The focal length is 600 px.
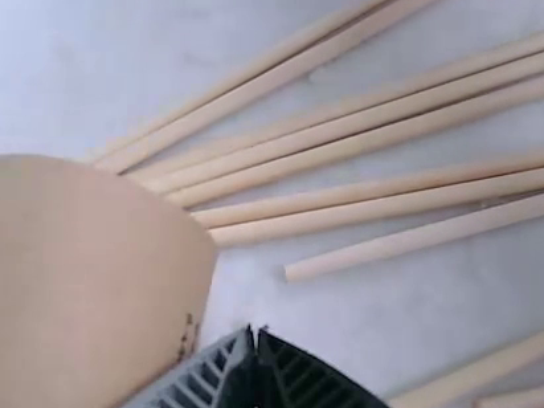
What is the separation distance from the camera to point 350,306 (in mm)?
164

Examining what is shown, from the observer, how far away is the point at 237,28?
202mm

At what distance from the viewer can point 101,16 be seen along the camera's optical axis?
0.212 metres

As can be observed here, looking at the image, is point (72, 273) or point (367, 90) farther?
point (367, 90)

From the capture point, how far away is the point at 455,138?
0.590 feet

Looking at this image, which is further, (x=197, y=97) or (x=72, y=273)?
(x=197, y=97)

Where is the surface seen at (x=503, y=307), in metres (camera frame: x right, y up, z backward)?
(0.062, -0.028, -0.158)

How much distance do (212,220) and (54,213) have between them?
0.187 feet

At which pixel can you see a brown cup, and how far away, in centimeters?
(33,327), 11.6 centimeters

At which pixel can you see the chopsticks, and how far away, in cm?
(442, 102), 18.2 cm

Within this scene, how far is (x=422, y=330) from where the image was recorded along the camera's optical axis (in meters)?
0.159

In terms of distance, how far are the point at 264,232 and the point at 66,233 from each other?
0.200 feet

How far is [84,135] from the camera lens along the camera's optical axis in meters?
0.194

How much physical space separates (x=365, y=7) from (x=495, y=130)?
0.059 metres

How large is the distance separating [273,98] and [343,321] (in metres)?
0.075

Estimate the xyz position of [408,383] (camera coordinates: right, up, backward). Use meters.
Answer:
(0.036, -0.047, -0.154)

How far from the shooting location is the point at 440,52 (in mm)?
191

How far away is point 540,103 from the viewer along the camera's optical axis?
7.12 inches
